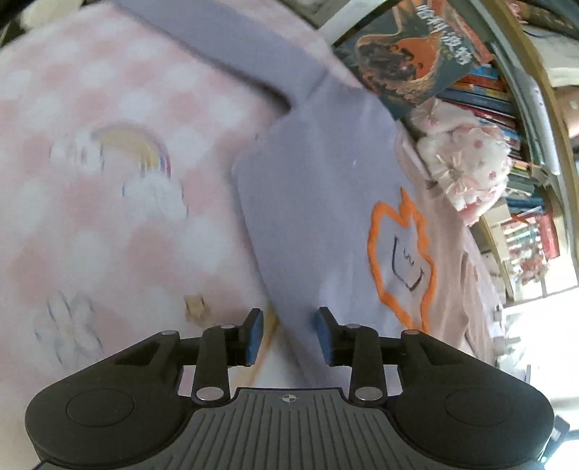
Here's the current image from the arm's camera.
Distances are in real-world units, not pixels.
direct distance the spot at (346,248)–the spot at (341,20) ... 40.6 cm.
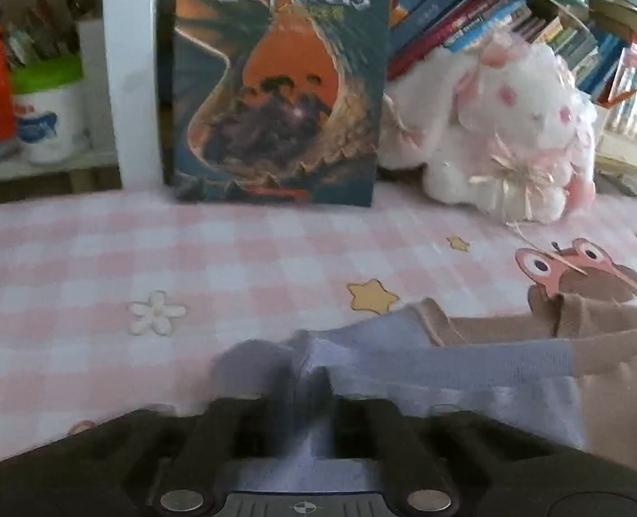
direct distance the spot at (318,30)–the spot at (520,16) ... 32.0 cm.
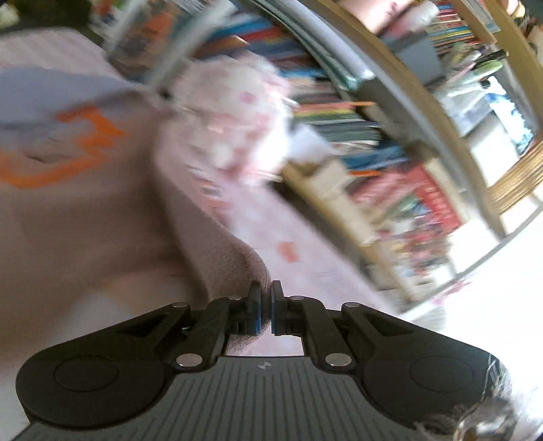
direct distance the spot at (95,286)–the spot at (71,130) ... 18.4 cm.
